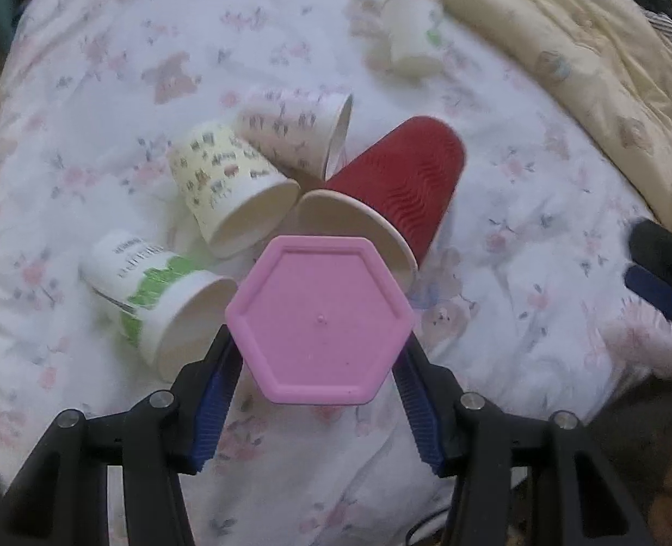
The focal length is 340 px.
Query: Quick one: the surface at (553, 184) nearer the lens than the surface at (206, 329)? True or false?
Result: False.
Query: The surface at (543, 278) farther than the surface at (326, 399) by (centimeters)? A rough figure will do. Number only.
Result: 18
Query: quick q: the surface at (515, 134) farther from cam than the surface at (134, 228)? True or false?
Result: True.
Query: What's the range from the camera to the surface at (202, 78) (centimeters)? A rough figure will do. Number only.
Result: 26
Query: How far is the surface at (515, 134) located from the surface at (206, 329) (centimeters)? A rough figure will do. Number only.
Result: 35
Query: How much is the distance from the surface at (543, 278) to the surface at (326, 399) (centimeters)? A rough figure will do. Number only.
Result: 27
